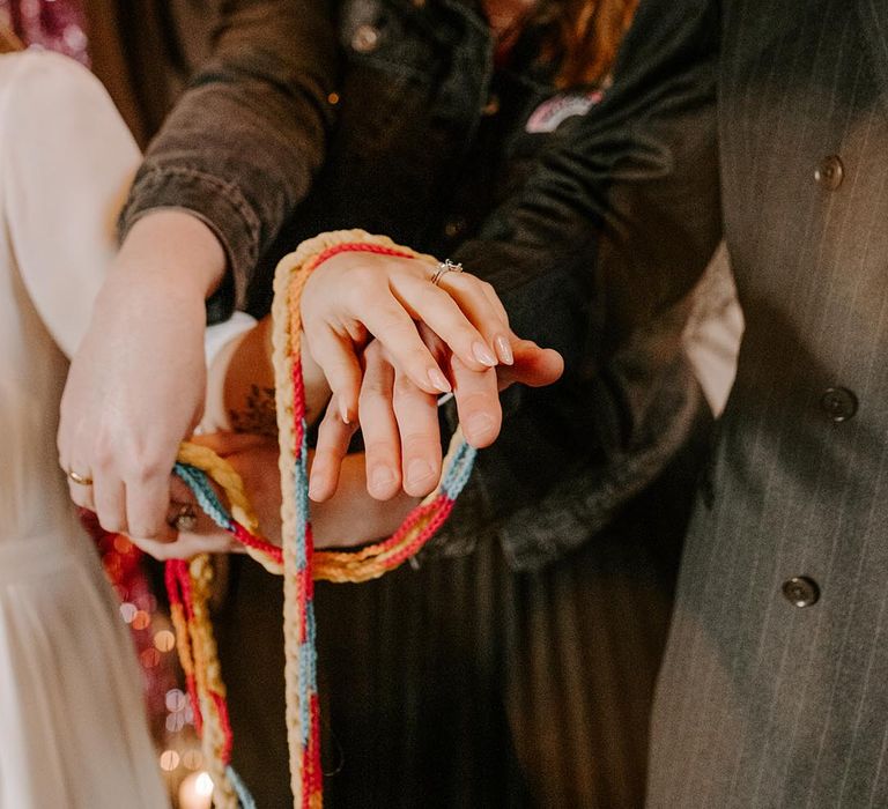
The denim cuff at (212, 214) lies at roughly 65 cm from the camera.
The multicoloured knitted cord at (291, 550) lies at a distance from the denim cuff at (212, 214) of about 20 cm.
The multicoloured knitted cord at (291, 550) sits 64 cm from the camera.
